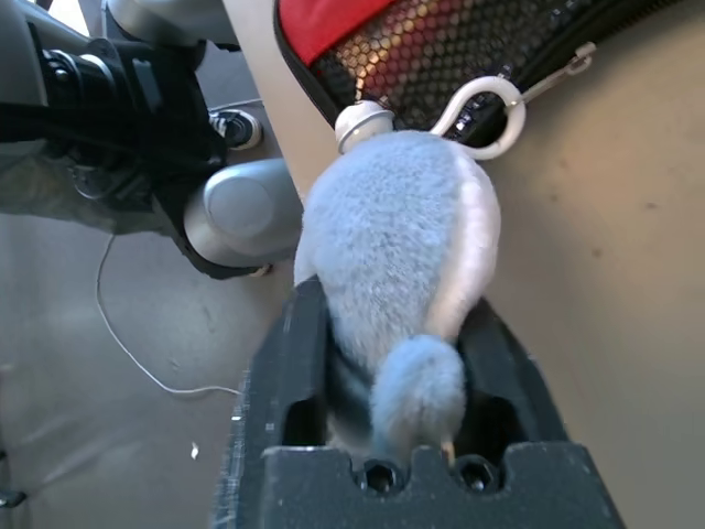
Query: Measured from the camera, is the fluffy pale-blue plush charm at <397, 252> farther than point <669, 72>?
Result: no
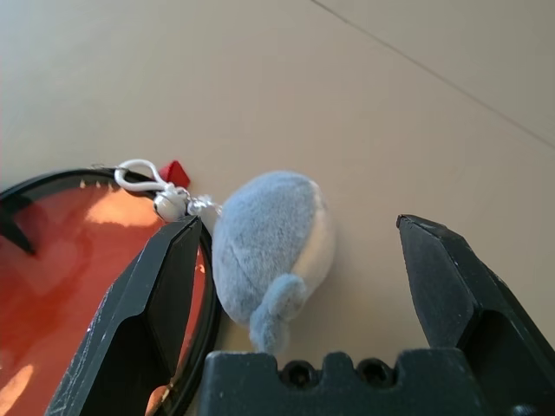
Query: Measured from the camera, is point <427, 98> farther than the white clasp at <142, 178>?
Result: yes
